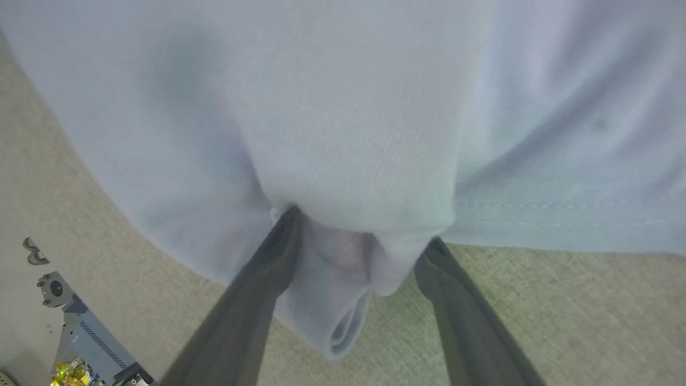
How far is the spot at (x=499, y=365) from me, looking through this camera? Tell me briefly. The spot at (x=499, y=365) is at a depth of 5 cm.
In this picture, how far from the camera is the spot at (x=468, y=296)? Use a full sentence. The image puts the spot at (x=468, y=296) at a depth of 7 cm.
